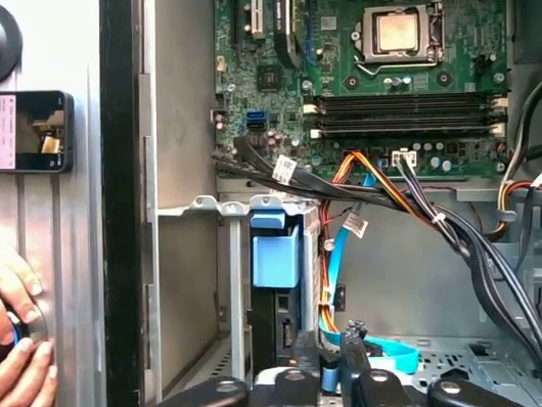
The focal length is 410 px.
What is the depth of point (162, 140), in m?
0.259
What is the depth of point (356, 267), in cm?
36.2
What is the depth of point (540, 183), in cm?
26.1
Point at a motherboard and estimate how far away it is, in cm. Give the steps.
Location: (366, 46)
Edge pixels: (216, 59), (506, 59)
Size in the image = 506 − 216 = 290 px
True size ≈ 24.2 cm
Distance = focal length × true size / size in the image = 410 × 24.2 / 290 = 34.2 cm
